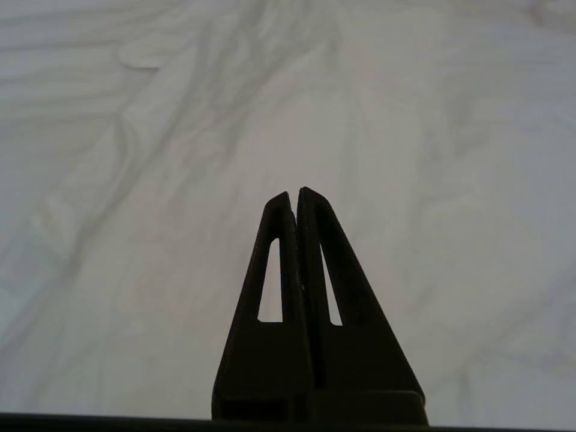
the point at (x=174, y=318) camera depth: 33 centimetres
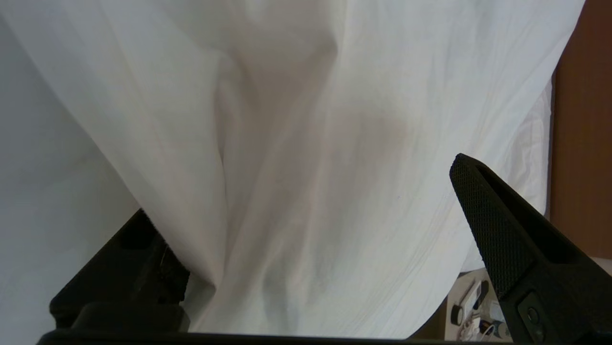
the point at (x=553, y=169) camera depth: 99 centimetres
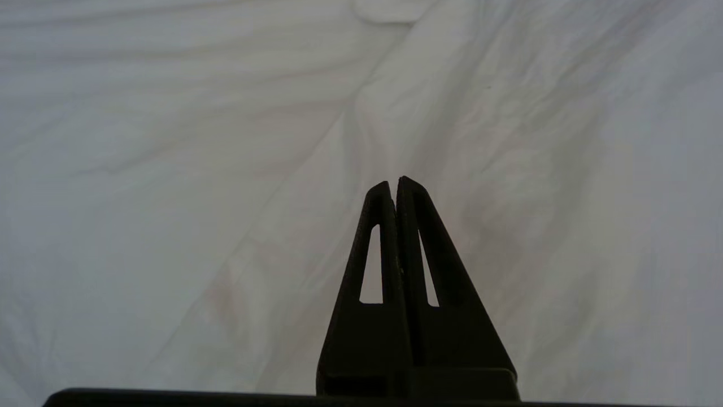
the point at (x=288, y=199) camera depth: 25 centimetres
